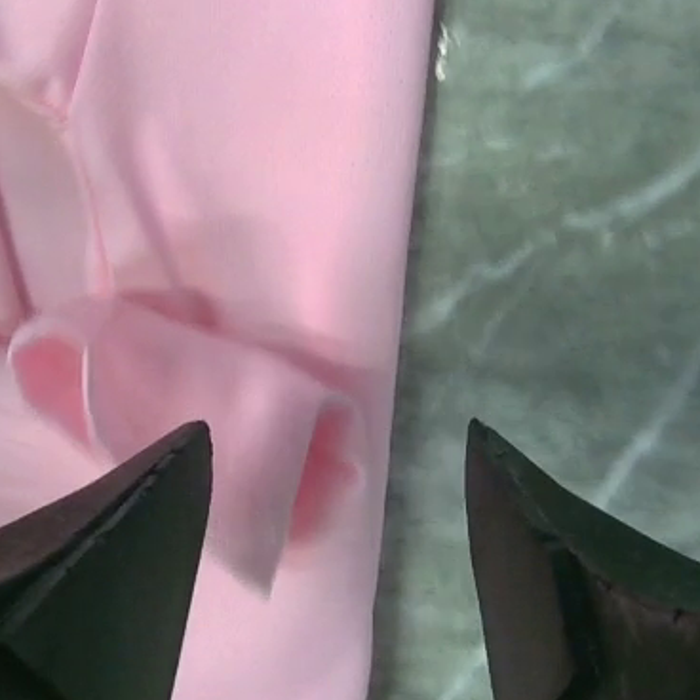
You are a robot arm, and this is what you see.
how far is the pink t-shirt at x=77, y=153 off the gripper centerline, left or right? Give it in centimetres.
6 left

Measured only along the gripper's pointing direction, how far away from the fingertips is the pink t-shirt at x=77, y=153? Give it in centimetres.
7

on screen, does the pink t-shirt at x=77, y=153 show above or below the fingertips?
above

